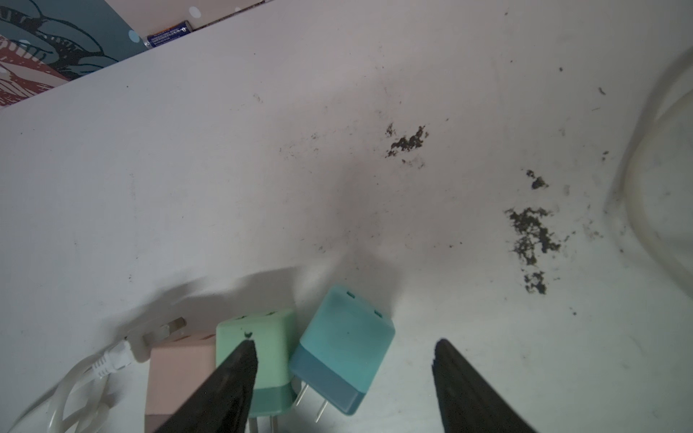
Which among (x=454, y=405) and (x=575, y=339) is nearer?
(x=454, y=405)

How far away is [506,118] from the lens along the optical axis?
0.15 meters

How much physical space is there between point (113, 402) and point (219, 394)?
16.6 cm

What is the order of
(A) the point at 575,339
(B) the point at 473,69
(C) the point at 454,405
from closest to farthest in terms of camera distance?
1. (C) the point at 454,405
2. (A) the point at 575,339
3. (B) the point at 473,69

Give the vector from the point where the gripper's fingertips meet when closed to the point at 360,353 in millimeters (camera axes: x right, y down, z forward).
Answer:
(9, 16, 29)

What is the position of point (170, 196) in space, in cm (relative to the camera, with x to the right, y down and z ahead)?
(-12.9, -1.1, 17.9)

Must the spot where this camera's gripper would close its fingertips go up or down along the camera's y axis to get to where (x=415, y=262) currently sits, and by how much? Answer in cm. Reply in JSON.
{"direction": "up", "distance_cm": 2.2}

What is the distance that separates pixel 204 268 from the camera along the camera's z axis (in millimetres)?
166

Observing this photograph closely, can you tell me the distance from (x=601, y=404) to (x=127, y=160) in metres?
0.34

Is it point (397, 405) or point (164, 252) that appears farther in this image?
point (164, 252)

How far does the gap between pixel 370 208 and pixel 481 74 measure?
0.11 metres

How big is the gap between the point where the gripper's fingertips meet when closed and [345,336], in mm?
32

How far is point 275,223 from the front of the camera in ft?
0.54

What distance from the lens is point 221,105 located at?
185 mm

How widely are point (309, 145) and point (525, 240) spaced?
0.15 meters

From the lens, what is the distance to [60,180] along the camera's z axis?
19.5 cm

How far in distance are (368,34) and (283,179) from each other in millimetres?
117

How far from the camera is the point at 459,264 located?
0.15 metres

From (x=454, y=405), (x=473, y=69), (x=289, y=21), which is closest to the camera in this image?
(x=454, y=405)

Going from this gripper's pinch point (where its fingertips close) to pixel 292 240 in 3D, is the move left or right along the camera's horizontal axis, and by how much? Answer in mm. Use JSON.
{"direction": "left", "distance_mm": 34}

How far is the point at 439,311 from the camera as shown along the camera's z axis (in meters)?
0.14

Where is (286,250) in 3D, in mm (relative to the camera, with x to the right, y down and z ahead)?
(-39, 23, 161)

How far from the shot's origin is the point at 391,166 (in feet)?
0.53

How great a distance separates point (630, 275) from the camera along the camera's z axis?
133mm

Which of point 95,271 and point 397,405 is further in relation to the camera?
point 95,271

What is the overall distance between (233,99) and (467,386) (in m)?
0.21

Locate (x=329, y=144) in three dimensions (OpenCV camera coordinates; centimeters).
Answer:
(-1.1, -4.4, 16.8)
